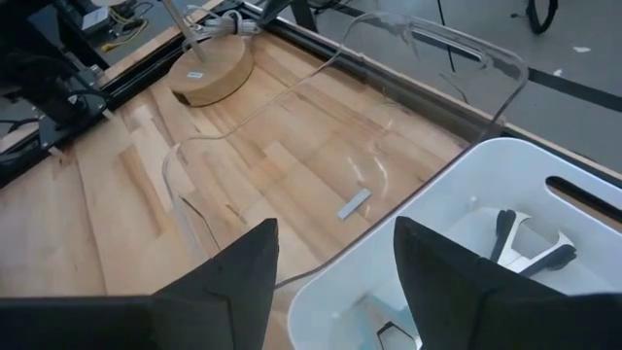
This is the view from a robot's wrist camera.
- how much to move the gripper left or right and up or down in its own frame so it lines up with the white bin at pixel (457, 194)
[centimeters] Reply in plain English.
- In the tool frame, pointing the fingers straight at the white bin at pixel (457, 194) calls for a shift of 10.1 cm to the right and 4.0 cm down.
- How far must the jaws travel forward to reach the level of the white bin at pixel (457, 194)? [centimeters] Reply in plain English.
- Only counting the approach direction, the white bin at pixel (457, 194) is forward of the fingertip plane by 12.1 cm.
